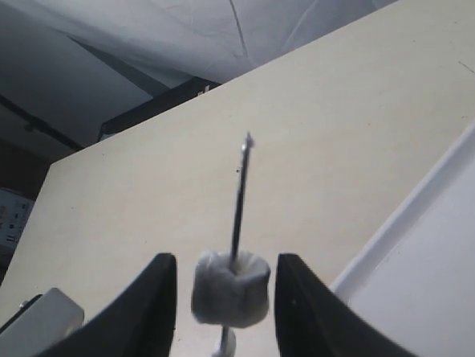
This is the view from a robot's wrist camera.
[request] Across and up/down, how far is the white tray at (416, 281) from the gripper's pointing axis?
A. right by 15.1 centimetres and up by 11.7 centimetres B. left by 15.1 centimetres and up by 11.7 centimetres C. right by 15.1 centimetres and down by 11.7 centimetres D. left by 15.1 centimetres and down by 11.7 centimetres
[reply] C
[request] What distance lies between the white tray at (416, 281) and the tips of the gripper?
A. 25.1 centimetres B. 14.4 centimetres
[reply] A
